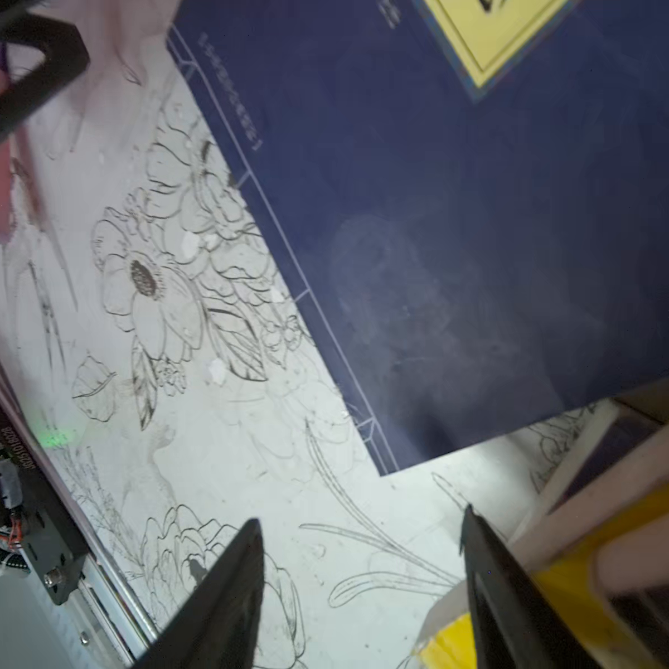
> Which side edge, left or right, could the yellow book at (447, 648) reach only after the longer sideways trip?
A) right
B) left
B)
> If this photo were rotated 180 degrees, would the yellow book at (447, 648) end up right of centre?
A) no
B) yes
A)
